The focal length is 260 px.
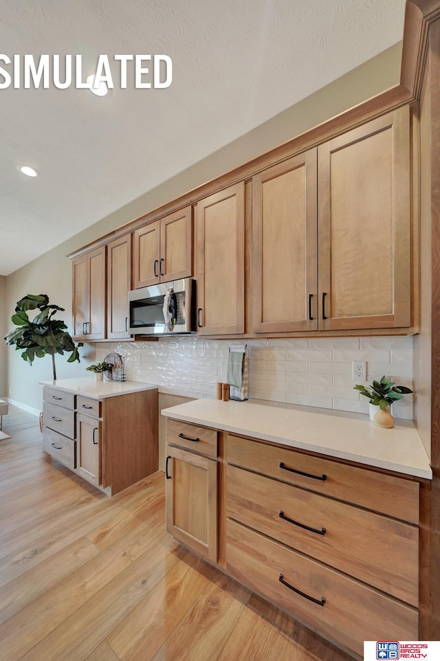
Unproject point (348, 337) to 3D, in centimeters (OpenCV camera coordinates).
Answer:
(71, 4, 143)

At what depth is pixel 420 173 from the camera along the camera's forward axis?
1131 millimetres

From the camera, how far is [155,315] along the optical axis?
2.18 meters

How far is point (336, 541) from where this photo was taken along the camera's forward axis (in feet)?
3.53

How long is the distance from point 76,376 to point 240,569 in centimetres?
345

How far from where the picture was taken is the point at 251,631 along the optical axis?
48.3 inches

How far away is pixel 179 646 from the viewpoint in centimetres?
117

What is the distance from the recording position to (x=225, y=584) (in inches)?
57.7

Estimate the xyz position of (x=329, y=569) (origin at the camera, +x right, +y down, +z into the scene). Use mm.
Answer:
(462, 1008, 1095)

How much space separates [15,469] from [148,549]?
2049mm

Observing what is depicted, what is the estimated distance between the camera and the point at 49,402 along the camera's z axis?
289 centimetres

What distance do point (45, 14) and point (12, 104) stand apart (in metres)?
0.72

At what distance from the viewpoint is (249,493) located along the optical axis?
1332 millimetres

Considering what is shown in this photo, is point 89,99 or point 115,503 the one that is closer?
point 89,99

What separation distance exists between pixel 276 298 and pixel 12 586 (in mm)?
2219

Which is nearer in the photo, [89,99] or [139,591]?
[139,591]

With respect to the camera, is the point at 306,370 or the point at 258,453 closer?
the point at 258,453

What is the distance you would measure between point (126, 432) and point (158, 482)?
0.58 m

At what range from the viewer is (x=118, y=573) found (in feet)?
5.03

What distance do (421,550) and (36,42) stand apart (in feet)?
9.74

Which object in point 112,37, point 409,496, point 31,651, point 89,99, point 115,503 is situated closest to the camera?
point 409,496

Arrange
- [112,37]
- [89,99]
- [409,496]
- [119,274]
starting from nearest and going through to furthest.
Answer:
1. [409,496]
2. [112,37]
3. [89,99]
4. [119,274]

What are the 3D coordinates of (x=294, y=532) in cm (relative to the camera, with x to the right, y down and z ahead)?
(34, 93, 119)
